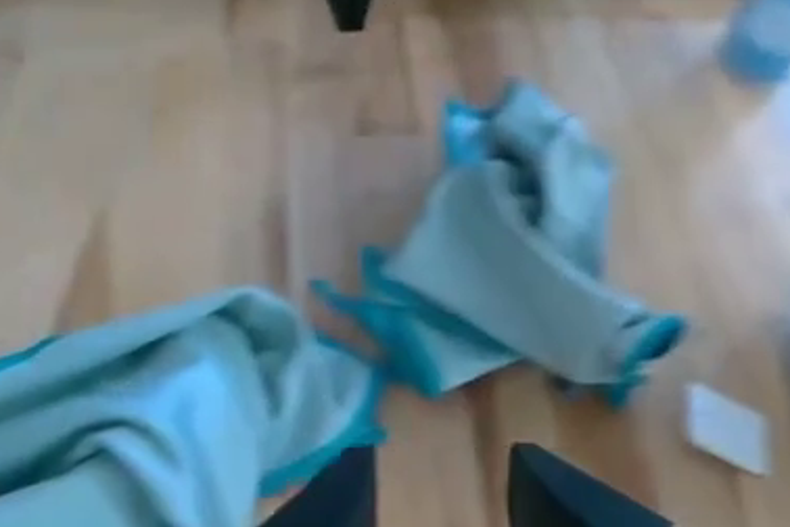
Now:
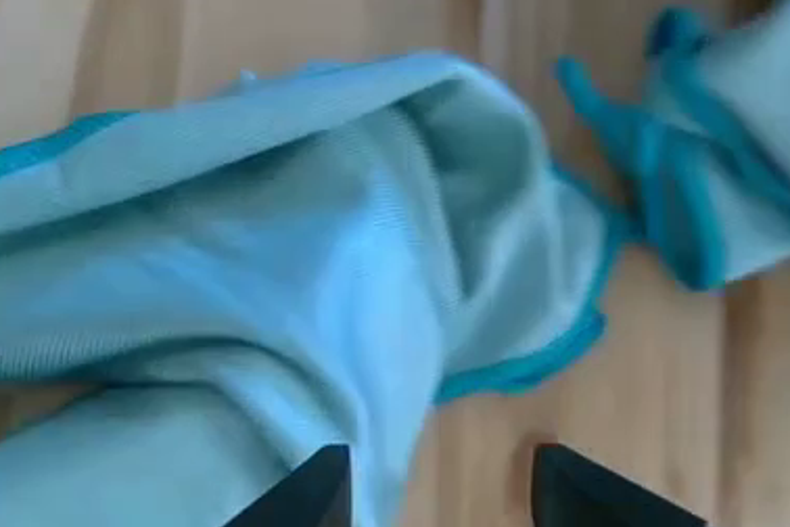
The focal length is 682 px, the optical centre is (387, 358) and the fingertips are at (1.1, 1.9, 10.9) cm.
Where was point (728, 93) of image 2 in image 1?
[398, 277]
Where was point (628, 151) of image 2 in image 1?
[369, 325]
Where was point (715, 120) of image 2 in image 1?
[405, 295]
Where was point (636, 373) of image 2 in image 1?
[413, 462]
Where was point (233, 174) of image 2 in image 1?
[128, 361]
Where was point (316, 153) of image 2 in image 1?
[173, 344]
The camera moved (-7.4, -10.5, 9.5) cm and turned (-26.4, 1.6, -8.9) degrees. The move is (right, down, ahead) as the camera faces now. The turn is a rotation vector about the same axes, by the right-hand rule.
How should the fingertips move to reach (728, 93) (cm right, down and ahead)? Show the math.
Same point in image 1: (398, 277)
Lens distortion: small
Without the rotation = (398, 277) rotated by (26.4, -1.6, 8.9) degrees = (421, -84)
Parallax in x = 421 - 728 = -307 px
Pixels from centre = 421 - 387 = 34 px
Depth = (focal length * move right - pixels from centre * move ahead) / parallax = (682 * (-7.4) - 34 * 9.5) / (-307) = (-5046.8 - 323) / (-307) = -5369.8 / (-307) = 17.5 cm
Right of the camera = (x - centre x) * depth / focal length = (728 - 387) * 17.5 / 682 = 8.8 cm
Down from the camera = (y - centre y) * depth / focal length = (93 - 358) * 17.5 / 682 = -6.8 cm
Offset = (right, down, depth) - fingertips = (8.8, -6.8, 17.5) - (1.1, 1.9, 10.9) = (7.7, -8.7, 6.6) cm
Between the fingers? no
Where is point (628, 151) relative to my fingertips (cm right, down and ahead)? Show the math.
Same point in image 1: (369, 325)
Lens distortion: small
Without the rotation = (369, 325) rotated by (26.4, -1.6, 8.9) degrees = (379, -26)
Parallax in x = 379 - 628 = -249 px
Pixels from centre = 379 - 387 = -8 px
Depth = (focal length * move right - pixels from centre * move ahead) / parallax = (682 * (-7.4) - (-8) * 9.5) / (-249) = (-5046.8 - (-76)) / (-249) = -4970.8 / (-249) = 20.0 cm
Right of the camera = (x - centre x) * depth / focal length = (628 - 387) * 20.0 / 682 = 7.1 cm
Down from the camera = (y - centre y) * depth / focal length = (151 - 358) * 20.0 / 682 = -6.1 cm
Offset = (right, down, depth) - fingertips = (7.1, -6.1, 20.0) - (1.1, 1.9, 10.9) = (6.0, -8.0, 9.1) cm
Between the fingers? no
